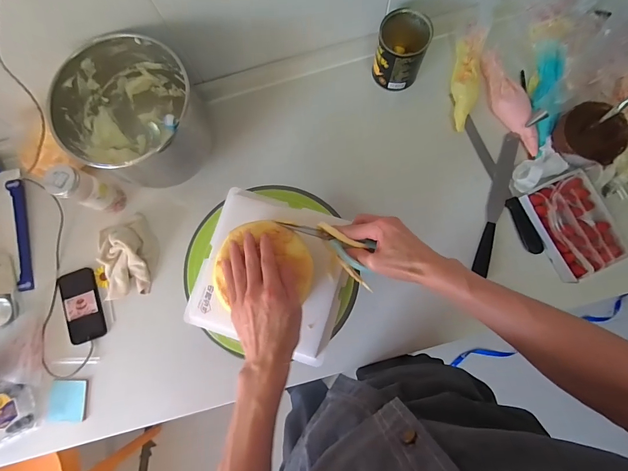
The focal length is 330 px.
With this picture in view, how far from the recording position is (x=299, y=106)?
2.562 ft

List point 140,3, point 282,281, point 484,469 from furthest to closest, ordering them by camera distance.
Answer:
point 140,3
point 282,281
point 484,469

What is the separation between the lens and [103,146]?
0.64 meters

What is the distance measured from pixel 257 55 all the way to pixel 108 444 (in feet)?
5.35

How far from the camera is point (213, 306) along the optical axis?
0.53m

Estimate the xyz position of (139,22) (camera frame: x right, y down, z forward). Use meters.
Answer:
(-0.282, -0.344, 0.530)

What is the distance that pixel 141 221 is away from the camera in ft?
2.29

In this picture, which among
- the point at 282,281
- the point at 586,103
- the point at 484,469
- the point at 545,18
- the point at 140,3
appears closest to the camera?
the point at 484,469

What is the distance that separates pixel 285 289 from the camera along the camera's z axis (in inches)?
16.81

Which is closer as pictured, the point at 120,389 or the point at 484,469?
the point at 484,469

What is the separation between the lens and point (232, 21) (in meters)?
0.69

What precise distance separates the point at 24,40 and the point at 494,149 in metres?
0.83

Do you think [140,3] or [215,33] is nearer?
[140,3]

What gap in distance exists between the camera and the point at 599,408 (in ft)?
1.05

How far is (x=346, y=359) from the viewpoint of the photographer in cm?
66.4

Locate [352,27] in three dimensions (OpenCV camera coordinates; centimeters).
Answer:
(8.2, -44.3, 69.6)

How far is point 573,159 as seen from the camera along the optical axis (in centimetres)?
63.1

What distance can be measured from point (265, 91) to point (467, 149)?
0.48m

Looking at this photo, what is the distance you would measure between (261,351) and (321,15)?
2.232ft

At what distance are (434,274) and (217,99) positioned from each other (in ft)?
2.07

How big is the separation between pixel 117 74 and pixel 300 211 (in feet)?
1.43

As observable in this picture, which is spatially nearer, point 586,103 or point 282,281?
point 282,281

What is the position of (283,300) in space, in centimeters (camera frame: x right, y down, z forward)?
(-3.9, 8.1, 41.2)
